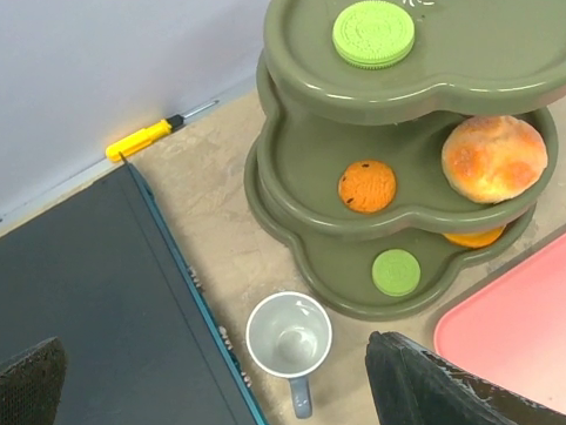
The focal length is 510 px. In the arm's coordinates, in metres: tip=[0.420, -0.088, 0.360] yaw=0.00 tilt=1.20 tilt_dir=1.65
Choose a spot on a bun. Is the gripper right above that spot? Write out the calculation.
Bun: pixel (493, 155)
Spot straight below the gripper: (307, 412)
Gap right in the picture ≈ 0.138 m
Gap up in the picture ≈ 0.153 m
Picture right, in the arm's axes = (cos(yaw), sin(yaw)) = (cos(0.00), sin(0.00)) = (1.000, 0.000)
Picture up, in the arm's axes = (-sin(yaw), cos(yaw)) = (0.000, 1.000)
Move = gap right * picture right + gap up * picture up = 0.138 * (1.000, 0.000) + 0.153 * (0.000, 1.000) = (0.138, 0.153) m
Target = tip + move = (0.420, -0.088) + (0.138, 0.153) = (0.558, 0.065) m
Distance to move = sqrt(0.138^2 + 0.153^2) = 0.206 m
Lined up (within 0.02 m)? 0.206 >= 0.02, so no
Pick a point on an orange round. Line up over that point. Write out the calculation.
Orange round: pixel (369, 175)
Spot straight below the gripper: (307, 412)
Gap right in the picture ≈ 0.059 m
Gap up in the picture ≈ 0.160 m
Picture right, in the arm's axes = (cos(yaw), sin(yaw)) = (cos(0.00), sin(0.00)) = (1.000, 0.000)
Picture up, in the arm's axes = (-sin(yaw), cos(yaw)) = (0.000, 1.000)
Move = gap right * picture right + gap up * picture up = 0.059 * (1.000, 0.000) + 0.160 * (0.000, 1.000) = (0.059, 0.160) m
Target = tip + move = (0.420, -0.088) + (0.059, 0.160) = (0.479, 0.072) m
Distance to move = sqrt(0.059^2 + 0.160^2) = 0.171 m
Lined up before the move (within 0.02 m)? 0.171 >= 0.02, so no
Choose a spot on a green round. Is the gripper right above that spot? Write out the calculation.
Green round: pixel (372, 26)
Spot straight below the gripper: (307, 412)
Gap right in the picture ≈ 0.060 m
Gap up in the picture ≈ 0.187 m
Picture right, in the arm's axes = (cos(yaw), sin(yaw)) = (cos(0.00), sin(0.00)) = (1.000, 0.000)
Picture up, in the arm's axes = (-sin(yaw), cos(yaw)) = (0.000, 1.000)
Move = gap right * picture right + gap up * picture up = 0.060 * (1.000, 0.000) + 0.187 * (0.000, 1.000) = (0.060, 0.187) m
Target = tip + move = (0.420, -0.088) + (0.060, 0.187) = (0.480, 0.099) m
Distance to move = sqrt(0.060^2 + 0.187^2) = 0.196 m
Lined up (within 0.02 m)? 0.196 >= 0.02, so no
